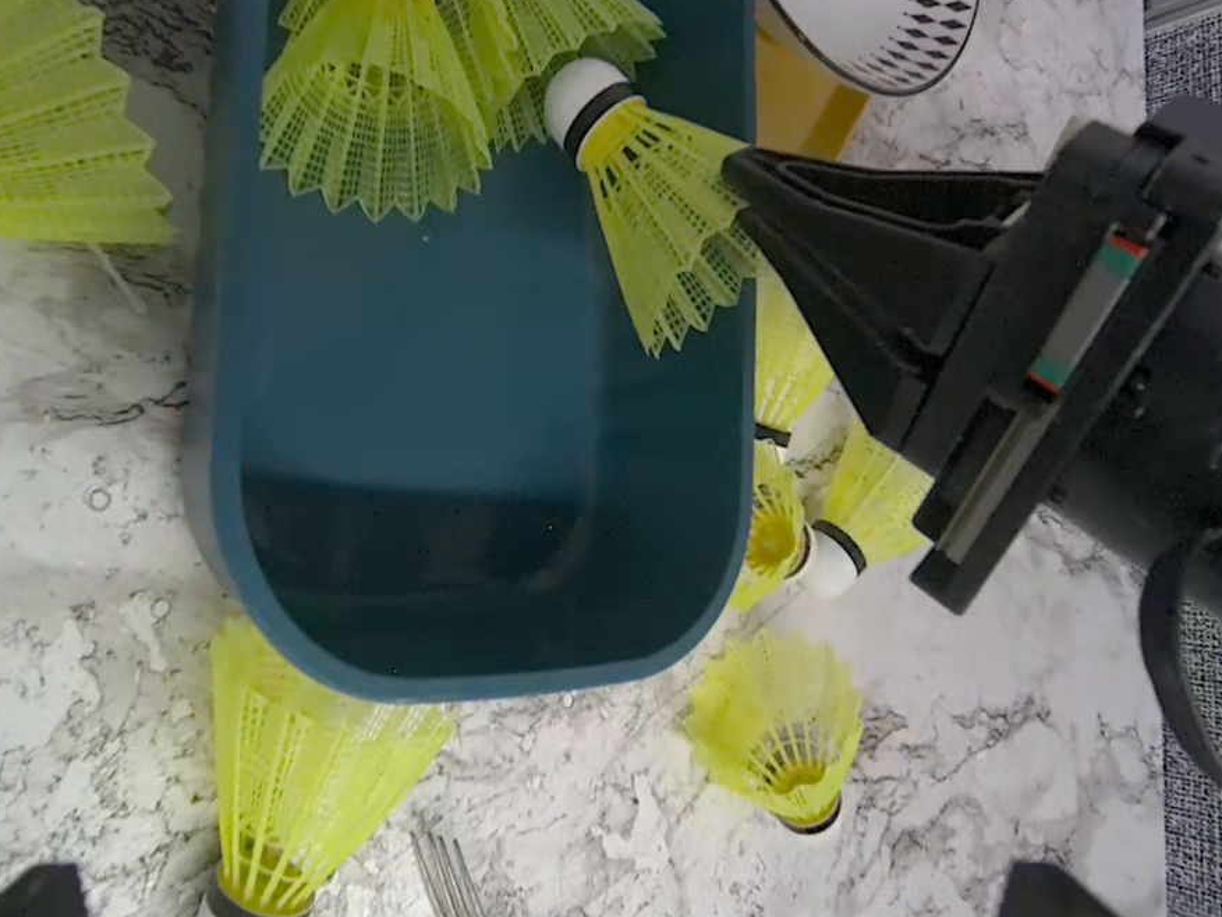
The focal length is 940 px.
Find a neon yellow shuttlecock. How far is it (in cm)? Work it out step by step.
Position in the image: (769, 723)
Edges: (740, 794), (827, 646)
Size in the image = sqrt((827 - 740)^2 + (794 - 646)^2) = 172 px
Real size: about 5.8 cm
Distance = focal length * real size / size in the image = 940 * 5.8 / 172 = 31.7 cm
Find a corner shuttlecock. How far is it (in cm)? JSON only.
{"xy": [574, 16], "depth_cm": 27.4}
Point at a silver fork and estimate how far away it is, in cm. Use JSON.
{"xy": [445, 868], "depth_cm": 27.4}
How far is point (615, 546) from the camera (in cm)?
30.6
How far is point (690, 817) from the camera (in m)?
0.35
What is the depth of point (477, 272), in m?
0.30
